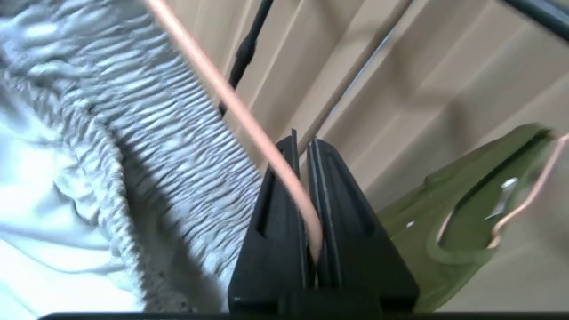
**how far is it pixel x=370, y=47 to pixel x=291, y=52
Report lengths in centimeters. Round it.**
~18 cm

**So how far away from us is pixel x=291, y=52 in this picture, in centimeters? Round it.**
~67 cm

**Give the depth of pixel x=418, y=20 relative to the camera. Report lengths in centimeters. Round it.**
~51 cm

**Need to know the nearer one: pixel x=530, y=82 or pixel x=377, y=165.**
pixel x=530, y=82

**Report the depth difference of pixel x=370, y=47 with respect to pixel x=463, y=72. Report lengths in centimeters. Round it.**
~9 cm

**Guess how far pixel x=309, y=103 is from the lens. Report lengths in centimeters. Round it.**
~74 cm

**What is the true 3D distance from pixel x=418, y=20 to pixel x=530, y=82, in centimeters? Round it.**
~21 cm

